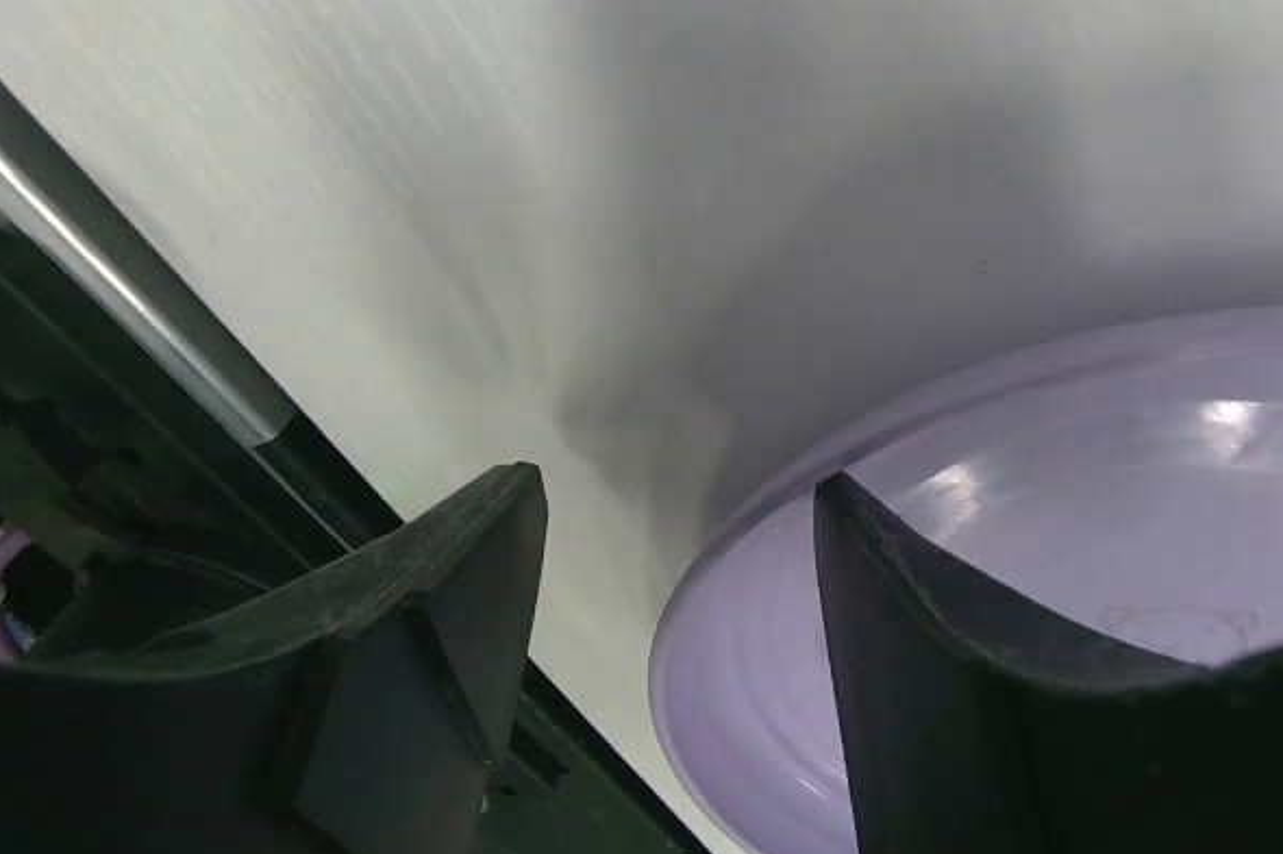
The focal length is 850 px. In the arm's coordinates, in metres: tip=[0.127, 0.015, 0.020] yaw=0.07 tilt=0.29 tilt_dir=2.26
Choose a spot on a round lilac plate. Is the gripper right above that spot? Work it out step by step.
Round lilac plate: pixel (1173, 481)
Where the gripper would land: (678, 438)
Offset right in the image ≈ 0.087 m
Offset up in the image ≈ 0.004 m
Image right, in the arm's axes = (cos(yaw), sin(yaw)) = (cos(0.07), sin(0.07)) = (0.998, 0.070)
Image up, in the arm's axes = (-sin(yaw), cos(yaw)) = (-0.070, 0.998)
Move = offset right * image right + offset up * image up = 0.087 * (0.998, 0.070) + 0.004 * (-0.070, 0.998) = (0.087, 0.010) m
New position = tip + move = (0.127, 0.015) + (0.087, 0.010) = (0.214, 0.025) m
Length of the move = sqrt(0.087^2 + 0.010^2) = 0.088 m
Lined up (within 0.02 m)? 0.088 >= 0.02, so no
